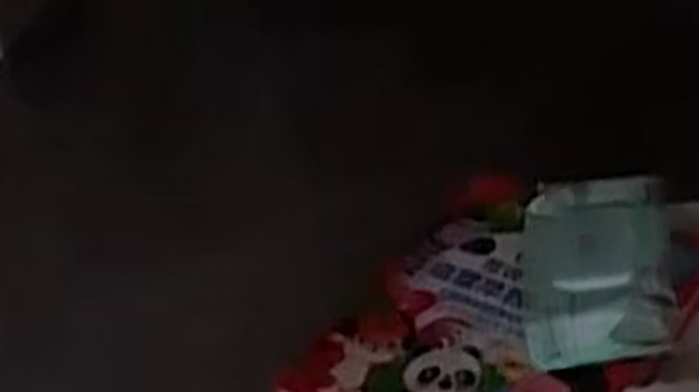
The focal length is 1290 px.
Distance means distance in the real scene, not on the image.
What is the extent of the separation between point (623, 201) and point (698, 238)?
67 mm

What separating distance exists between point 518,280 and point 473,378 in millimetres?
104

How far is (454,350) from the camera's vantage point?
0.978 meters

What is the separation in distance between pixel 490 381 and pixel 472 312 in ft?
0.244

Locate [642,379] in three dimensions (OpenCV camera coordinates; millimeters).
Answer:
(217, 137, 949)

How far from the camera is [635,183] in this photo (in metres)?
1.025

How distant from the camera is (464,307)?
102.3 centimetres

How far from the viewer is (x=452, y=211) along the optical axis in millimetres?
1128

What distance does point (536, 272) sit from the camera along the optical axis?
101.3 cm

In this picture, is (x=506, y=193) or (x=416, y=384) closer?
(x=416, y=384)

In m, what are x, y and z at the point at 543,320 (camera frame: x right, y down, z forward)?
(0.142, 0.091, 0.942)

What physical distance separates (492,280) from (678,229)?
16.0 cm

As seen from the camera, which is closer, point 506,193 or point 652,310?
point 652,310

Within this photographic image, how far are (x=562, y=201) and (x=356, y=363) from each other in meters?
0.219

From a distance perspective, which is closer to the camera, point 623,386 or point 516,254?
point 623,386

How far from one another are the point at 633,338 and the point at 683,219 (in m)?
0.180

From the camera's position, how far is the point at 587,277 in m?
0.939

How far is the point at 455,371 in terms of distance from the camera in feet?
3.163

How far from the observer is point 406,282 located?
1055mm

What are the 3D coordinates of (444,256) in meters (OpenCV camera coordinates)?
(0.079, 0.050, 1.074)

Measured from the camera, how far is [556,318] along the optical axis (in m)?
0.934
